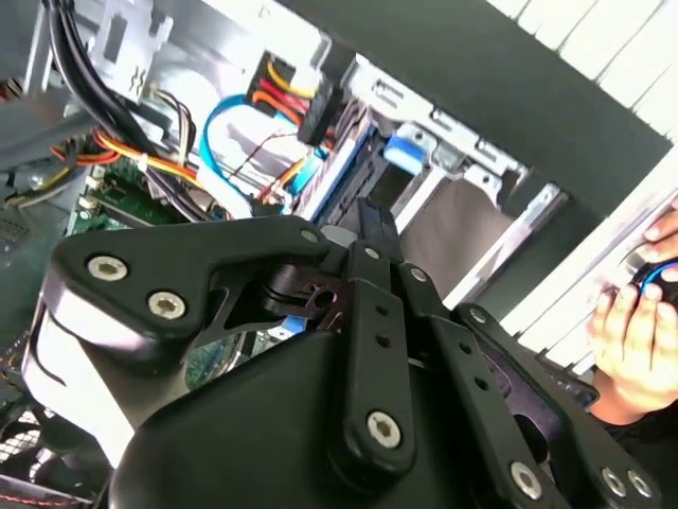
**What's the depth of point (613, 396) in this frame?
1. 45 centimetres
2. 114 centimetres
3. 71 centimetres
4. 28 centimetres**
1.

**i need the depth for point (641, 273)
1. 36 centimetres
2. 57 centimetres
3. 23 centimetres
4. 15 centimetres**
1.

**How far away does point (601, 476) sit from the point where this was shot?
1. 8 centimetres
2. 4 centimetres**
1.

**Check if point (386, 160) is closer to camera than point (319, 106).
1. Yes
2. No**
2.

